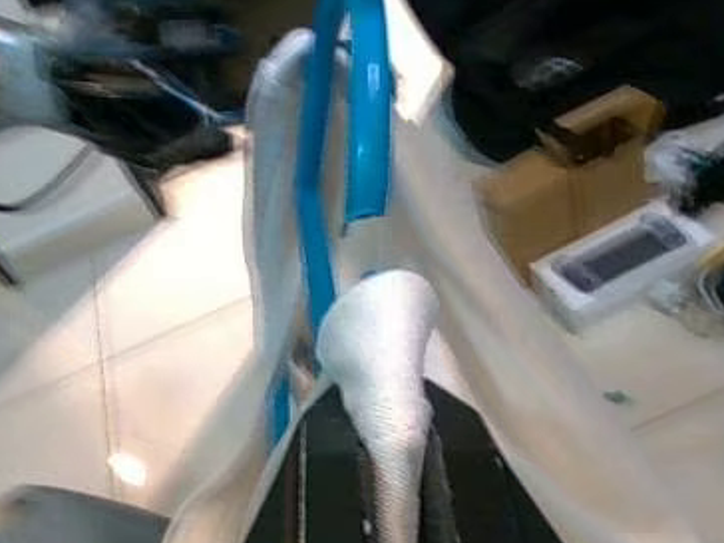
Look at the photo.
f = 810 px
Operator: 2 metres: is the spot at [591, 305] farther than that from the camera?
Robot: No.
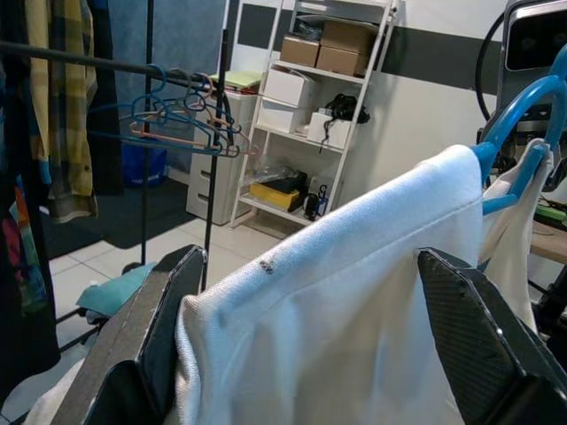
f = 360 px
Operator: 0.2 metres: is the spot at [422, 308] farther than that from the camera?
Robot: No.
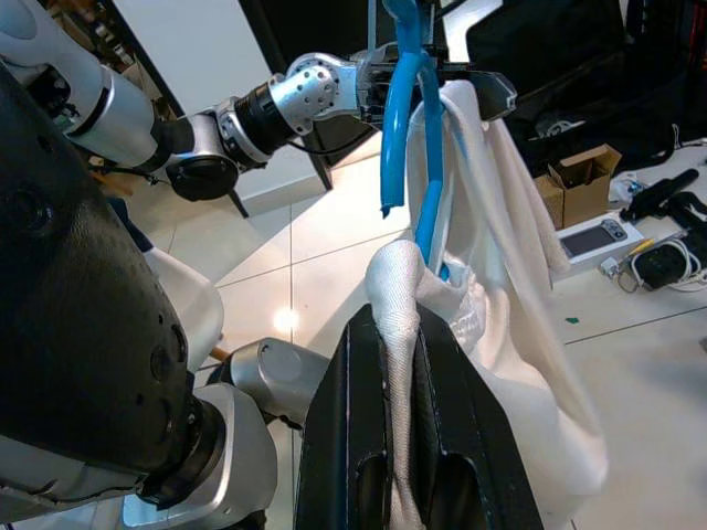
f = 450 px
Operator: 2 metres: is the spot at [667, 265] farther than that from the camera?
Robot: No.
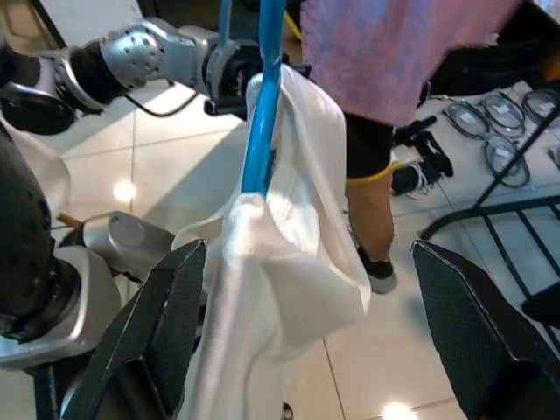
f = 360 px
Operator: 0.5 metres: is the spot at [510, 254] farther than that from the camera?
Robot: Yes.
